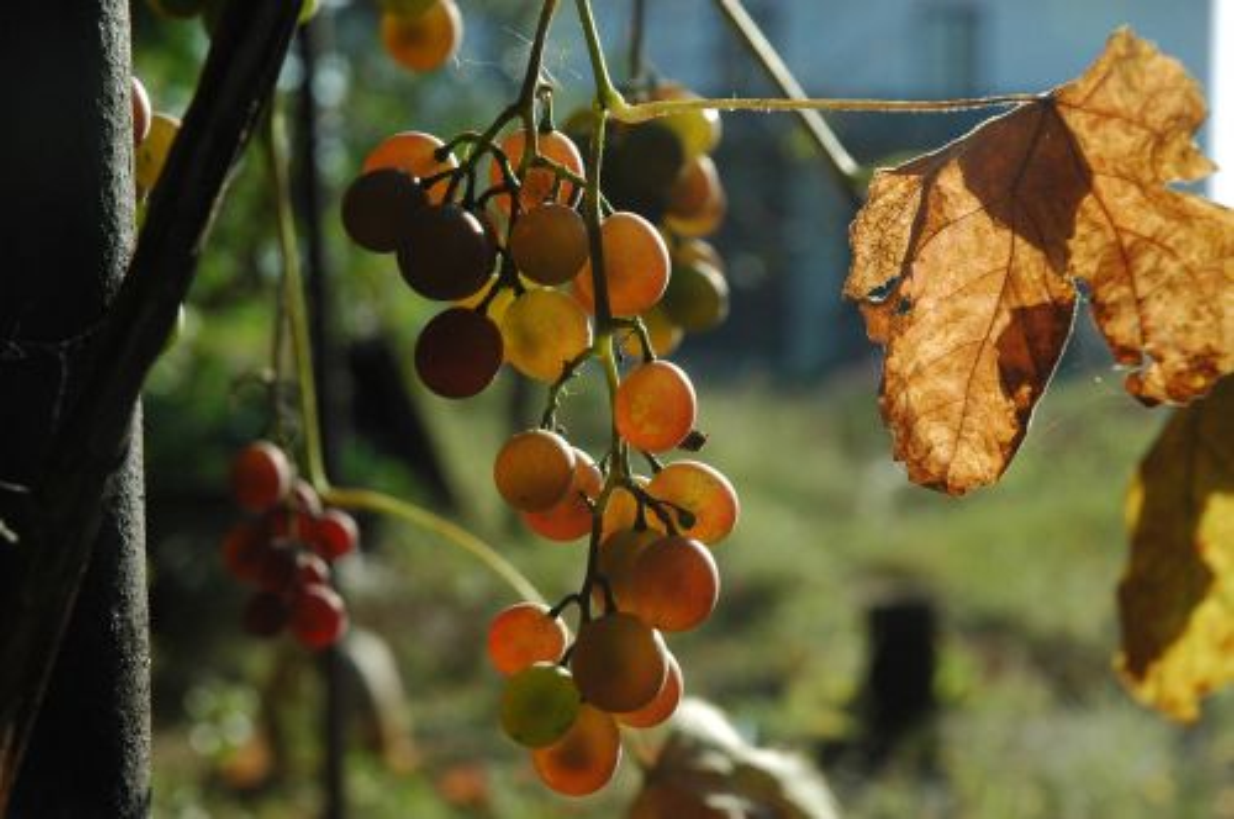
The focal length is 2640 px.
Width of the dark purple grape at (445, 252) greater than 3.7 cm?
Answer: No.
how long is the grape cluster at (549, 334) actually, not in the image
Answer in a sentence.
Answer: At its longest, the grape cluster at (549, 334) measures roughly 12.1 cm.
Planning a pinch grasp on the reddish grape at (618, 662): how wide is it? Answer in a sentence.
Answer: The width of the reddish grape at (618, 662) is 1.7 cm.
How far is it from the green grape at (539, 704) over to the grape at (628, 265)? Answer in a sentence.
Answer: A straight line from the green grape at (539, 704) to the grape at (628, 265) would be 8.1 cm long.
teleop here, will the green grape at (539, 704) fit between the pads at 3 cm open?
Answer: Yes.
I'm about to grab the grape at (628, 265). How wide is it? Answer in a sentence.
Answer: The grape at (628, 265) measures 1.8 cm across.
